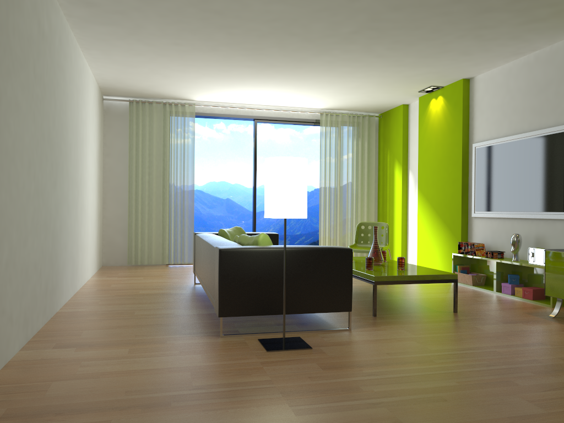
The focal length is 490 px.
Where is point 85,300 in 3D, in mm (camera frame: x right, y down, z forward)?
(-1921, 868, 4766)

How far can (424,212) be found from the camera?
722 centimetres

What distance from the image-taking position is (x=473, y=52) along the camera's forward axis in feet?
17.4

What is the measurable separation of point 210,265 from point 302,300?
2.85 ft

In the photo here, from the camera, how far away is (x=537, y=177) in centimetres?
517

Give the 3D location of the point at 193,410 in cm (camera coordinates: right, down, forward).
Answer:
(-40, 89, 219)

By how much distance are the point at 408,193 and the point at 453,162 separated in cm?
142

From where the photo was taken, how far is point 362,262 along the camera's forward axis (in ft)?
17.3

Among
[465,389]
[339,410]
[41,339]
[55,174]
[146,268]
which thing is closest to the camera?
[339,410]

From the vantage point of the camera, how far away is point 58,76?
165 inches

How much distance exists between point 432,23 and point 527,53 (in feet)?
5.05

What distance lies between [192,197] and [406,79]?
12.1 feet

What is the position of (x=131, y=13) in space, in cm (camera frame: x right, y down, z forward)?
(-133, -176, 434)

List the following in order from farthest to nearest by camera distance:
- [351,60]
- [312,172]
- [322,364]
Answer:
[312,172] → [351,60] → [322,364]

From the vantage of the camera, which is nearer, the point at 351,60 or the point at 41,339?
the point at 41,339

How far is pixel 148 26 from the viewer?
4.65 metres

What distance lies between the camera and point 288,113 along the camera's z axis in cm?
834

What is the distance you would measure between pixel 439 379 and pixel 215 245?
1985 millimetres

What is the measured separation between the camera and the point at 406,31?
470 centimetres

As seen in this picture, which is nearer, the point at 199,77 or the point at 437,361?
the point at 437,361

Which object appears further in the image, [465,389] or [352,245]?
[352,245]

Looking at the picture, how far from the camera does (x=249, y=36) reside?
4876 millimetres

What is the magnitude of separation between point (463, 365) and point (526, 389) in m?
0.42
